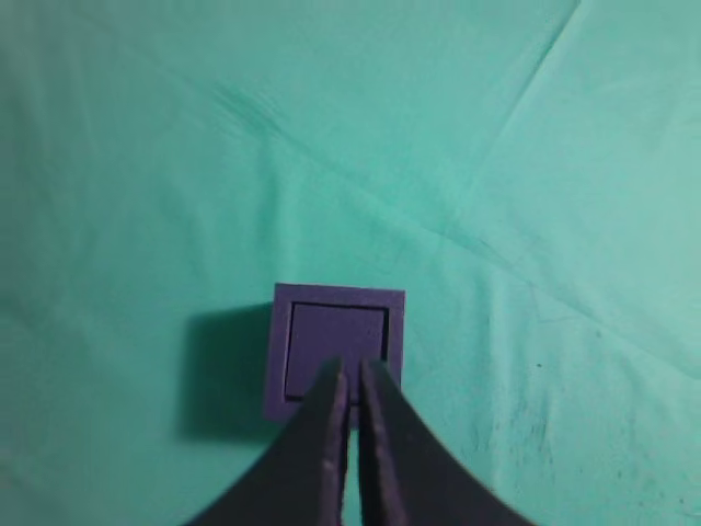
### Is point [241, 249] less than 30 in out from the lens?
yes

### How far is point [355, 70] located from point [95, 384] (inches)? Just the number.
12.6

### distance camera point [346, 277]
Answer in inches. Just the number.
16.3

